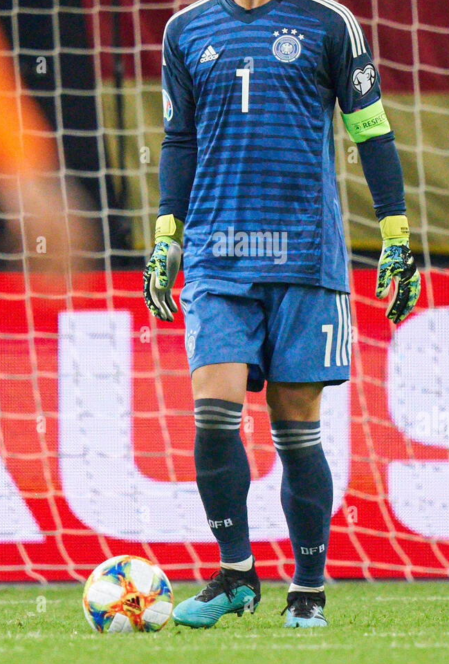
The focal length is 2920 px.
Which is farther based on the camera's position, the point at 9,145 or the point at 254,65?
the point at 9,145

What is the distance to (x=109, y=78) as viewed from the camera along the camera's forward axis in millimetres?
11628

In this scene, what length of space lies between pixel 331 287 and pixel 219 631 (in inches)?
36.3

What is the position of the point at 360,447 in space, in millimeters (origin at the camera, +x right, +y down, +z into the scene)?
(502, 428, 10834)

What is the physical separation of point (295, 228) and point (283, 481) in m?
0.67

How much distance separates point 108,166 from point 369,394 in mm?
1502

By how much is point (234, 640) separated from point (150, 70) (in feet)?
16.2

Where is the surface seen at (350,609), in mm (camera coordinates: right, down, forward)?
(385, 849, 8960)

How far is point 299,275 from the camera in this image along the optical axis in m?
7.37

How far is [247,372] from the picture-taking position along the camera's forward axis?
733 cm

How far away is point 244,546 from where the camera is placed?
7406mm

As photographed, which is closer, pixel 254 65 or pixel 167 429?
pixel 254 65

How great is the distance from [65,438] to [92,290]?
582mm

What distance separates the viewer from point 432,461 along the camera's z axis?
10747 mm

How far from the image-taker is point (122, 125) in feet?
38.0

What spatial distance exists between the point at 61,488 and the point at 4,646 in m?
3.41

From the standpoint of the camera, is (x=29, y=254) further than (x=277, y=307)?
Yes

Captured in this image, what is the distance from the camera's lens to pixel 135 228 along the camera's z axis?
37.5ft

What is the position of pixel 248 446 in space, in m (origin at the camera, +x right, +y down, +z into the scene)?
(0.09, 0.43, 10.88)

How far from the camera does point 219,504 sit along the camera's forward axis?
24.0 feet

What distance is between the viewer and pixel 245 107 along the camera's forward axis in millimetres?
7405
